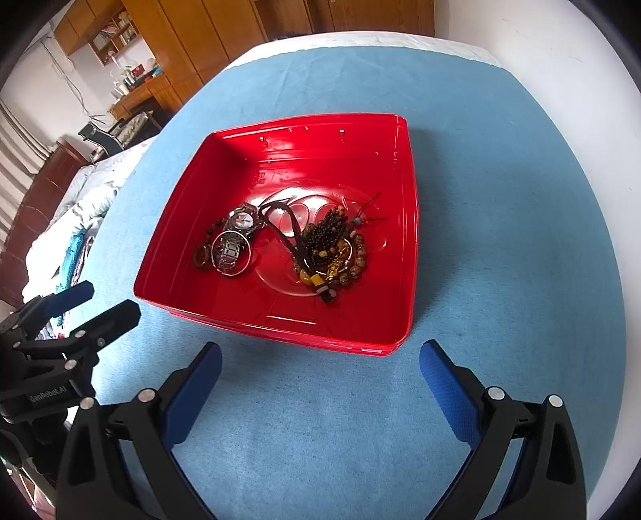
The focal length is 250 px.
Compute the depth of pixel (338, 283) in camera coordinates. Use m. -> Pixel (338, 283) sits about 0.217 m away.
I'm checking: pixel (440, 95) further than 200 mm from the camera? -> yes
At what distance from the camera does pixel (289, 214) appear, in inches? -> 10.4 in.
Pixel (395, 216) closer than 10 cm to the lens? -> no
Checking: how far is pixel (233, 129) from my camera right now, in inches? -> Estimated at 10.0 in.
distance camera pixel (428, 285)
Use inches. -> The depth is 8.2 in.
